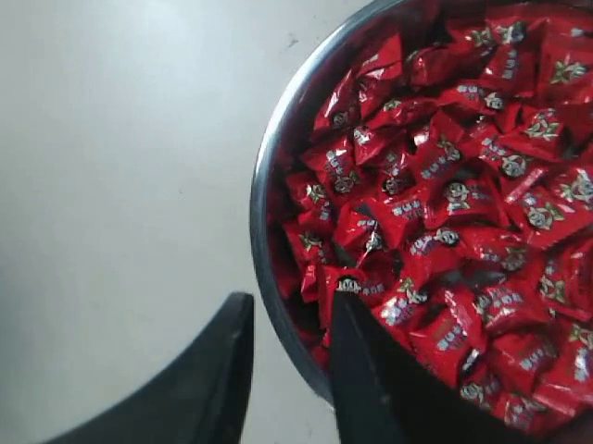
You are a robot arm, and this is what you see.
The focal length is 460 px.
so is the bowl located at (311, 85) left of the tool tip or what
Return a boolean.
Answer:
False
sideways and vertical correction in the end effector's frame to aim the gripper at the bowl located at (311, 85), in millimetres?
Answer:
11 right, then 46 up
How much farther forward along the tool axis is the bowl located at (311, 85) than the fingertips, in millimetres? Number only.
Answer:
137
